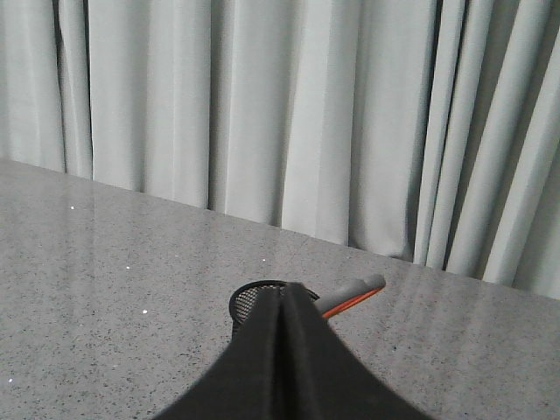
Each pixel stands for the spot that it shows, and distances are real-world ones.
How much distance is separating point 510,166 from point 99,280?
63.7 cm

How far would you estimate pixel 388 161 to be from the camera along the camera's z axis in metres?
0.740

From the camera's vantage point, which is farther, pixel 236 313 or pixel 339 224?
pixel 339 224

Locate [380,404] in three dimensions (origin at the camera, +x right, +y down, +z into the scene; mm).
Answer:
(14, 30, 63)

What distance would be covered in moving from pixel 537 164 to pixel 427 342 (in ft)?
1.104

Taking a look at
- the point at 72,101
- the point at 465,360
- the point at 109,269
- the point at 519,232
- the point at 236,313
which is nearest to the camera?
the point at 236,313

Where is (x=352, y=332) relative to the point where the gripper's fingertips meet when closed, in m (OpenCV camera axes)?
(0.083, 0.129, 0.405)

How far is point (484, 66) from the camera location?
2.176 ft

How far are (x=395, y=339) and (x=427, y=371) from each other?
56 millimetres

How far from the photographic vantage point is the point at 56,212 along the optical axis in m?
0.748

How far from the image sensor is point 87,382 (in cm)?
39.8

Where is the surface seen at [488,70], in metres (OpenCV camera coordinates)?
(0.315, -0.200, 0.662)

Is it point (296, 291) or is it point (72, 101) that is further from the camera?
point (72, 101)

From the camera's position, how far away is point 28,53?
89.3 cm

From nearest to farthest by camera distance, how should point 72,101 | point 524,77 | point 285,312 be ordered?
point 285,312, point 524,77, point 72,101

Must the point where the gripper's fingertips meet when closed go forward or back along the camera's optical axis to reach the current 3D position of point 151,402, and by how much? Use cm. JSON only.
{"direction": "forward", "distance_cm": 26.8}

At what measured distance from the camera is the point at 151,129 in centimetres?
86.3

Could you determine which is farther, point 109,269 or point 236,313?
point 109,269

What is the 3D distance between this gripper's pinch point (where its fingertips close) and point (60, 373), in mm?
378

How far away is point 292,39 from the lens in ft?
2.390

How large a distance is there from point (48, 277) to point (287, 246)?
354mm

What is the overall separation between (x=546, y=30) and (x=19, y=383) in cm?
78.4

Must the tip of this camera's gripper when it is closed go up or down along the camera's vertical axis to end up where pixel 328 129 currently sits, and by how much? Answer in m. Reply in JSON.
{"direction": "up", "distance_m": 0.150}

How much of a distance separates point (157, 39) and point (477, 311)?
710 millimetres

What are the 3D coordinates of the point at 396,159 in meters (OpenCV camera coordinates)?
(0.194, -0.070, 0.732)

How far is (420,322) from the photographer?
1.846 ft

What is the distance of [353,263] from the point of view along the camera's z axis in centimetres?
69.7
